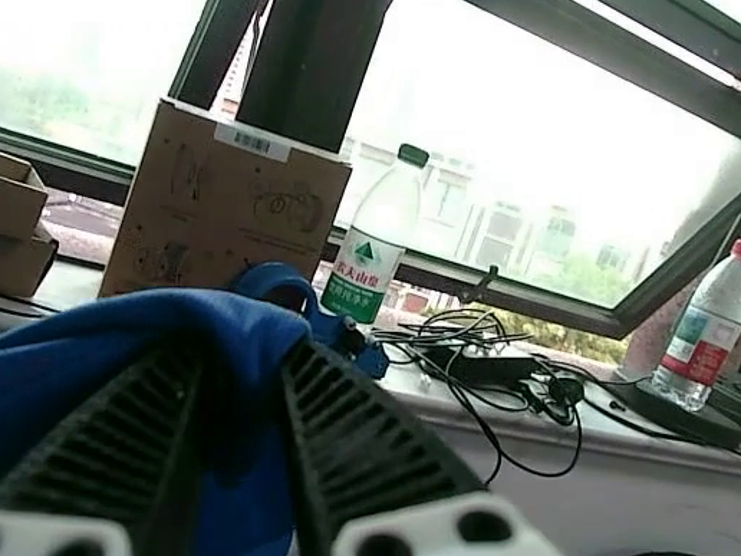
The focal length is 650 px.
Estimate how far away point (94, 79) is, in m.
0.756
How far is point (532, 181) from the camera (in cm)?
92.3
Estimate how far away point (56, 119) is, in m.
0.757
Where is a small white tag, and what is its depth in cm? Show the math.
Location: (252, 142)
Edge pixels: (216, 129), (288, 155)
Size in the image = √((288 - 216)² + (155 - 129)²) = 77 px
Actual size ≈ 6.3 cm
Distance from the camera = focal length × actual size / size in the image = 650 × 6.3 / 77 = 53.2 cm
